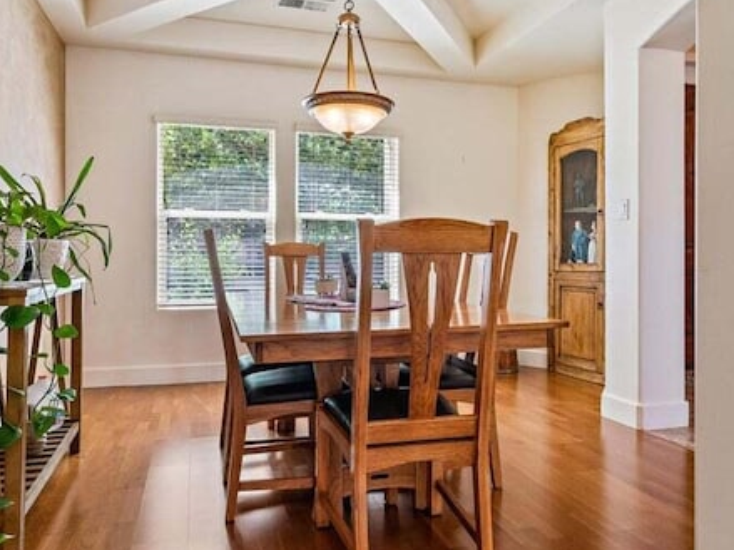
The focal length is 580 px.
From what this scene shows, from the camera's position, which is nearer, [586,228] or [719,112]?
[719,112]

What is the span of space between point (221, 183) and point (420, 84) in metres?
1.96

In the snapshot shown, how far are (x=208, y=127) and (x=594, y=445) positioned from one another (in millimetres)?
3552

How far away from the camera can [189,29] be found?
14.3ft

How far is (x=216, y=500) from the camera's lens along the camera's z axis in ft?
7.39

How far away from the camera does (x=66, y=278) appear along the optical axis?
77.9 inches

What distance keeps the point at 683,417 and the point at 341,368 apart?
7.50ft

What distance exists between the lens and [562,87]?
5082 millimetres

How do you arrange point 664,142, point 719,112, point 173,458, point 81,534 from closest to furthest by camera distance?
point 719,112, point 81,534, point 173,458, point 664,142

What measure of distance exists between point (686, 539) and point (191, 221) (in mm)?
3813

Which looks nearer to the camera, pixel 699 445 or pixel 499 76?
pixel 699 445

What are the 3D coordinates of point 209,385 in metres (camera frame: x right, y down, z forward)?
(-1.23, 0.86, 4.45)

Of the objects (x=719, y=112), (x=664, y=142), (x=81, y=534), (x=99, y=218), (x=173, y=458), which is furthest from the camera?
(x=99, y=218)

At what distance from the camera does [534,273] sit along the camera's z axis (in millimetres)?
5296

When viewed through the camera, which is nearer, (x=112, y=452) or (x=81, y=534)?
(x=81, y=534)

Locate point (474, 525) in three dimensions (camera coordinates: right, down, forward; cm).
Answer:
(33, 79, 181)

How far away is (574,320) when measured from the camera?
4.82m

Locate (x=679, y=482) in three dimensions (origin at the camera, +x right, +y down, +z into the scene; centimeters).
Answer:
(132, 88, 248)

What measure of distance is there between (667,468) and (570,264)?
2475 mm

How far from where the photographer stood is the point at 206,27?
14.4ft

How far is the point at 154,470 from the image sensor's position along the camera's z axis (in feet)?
8.42

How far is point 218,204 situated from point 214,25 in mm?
1352

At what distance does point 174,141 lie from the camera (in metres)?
4.51
